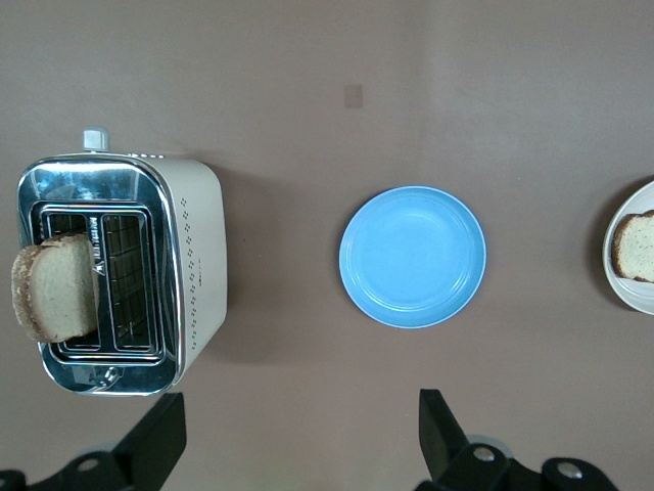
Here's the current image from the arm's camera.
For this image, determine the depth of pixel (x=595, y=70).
50.4 cm
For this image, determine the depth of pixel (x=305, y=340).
58.8 cm
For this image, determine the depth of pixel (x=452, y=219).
53.6 cm
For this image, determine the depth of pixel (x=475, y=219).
51.9 cm
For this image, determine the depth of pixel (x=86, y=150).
40.9 cm
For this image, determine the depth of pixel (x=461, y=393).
60.0 cm
